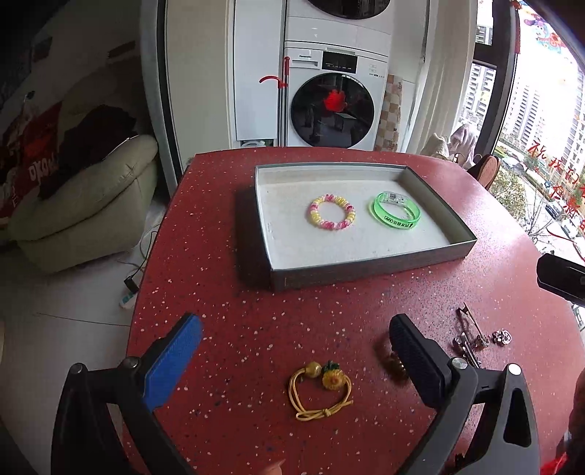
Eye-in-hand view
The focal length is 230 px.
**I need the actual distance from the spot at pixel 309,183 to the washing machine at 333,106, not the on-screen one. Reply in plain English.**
The real-world distance between the spot at pixel 309,183 and the washing machine at 333,106 is approximately 1.023 m.

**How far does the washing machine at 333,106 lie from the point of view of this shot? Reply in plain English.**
From the lens, the washing machine at 333,106 is about 1.084 m away.

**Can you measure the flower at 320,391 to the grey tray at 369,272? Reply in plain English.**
A straight line from the flower at 320,391 to the grey tray at 369,272 would be 0.132 m long.

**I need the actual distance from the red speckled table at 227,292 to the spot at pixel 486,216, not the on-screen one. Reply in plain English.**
Measured point to point, the red speckled table at 227,292 and the spot at pixel 486,216 are 0.526 m apart.

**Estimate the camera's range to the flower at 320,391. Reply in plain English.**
Along the camera's viewing axis, the flower at 320,391 is 0.160 m out.

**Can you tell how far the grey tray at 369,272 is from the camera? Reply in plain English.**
Measured from the camera, the grey tray at 369,272 is 0.233 m away.

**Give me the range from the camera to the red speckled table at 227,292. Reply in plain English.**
The scene depth at the red speckled table at 227,292 is 0.224 m.

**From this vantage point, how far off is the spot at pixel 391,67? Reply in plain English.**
From the lens, the spot at pixel 391,67 is about 0.984 m away.

